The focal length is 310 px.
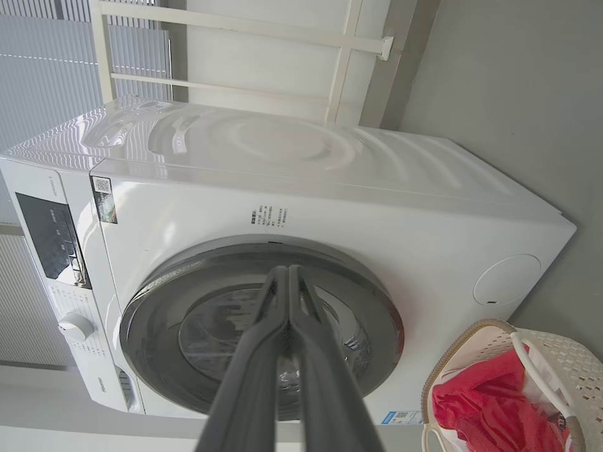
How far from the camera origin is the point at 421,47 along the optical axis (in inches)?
40.08

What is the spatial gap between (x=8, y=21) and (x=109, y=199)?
1.068m

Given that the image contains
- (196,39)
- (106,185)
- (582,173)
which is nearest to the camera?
(106,185)

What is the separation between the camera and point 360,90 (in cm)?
114.4

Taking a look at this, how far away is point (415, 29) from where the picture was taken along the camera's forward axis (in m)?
0.999

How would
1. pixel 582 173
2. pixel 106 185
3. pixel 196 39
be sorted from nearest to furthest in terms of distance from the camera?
pixel 106 185 < pixel 582 173 < pixel 196 39

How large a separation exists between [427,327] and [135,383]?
540 mm

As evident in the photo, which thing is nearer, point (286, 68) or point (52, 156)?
point (52, 156)

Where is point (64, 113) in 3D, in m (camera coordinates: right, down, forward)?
(-0.862, -0.411, 1.041)

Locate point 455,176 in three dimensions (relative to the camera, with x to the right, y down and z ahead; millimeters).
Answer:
(248, -81, 518)

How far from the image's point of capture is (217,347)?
57.3cm

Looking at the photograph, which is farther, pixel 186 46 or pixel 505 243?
pixel 186 46

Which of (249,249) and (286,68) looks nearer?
(249,249)

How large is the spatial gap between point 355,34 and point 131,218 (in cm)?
99.6

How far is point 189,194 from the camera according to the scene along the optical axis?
0.376 metres

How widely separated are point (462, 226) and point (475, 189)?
10.1 centimetres

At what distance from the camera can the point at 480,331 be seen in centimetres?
50.5

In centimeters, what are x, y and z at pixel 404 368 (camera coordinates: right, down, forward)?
(18.7, 26.3, 58.2)

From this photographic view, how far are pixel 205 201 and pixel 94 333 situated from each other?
33.3 cm

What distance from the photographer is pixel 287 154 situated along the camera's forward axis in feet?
1.621

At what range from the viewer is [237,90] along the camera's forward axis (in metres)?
1.094

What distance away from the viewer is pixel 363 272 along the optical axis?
1.363ft

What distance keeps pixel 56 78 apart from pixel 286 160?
1053mm
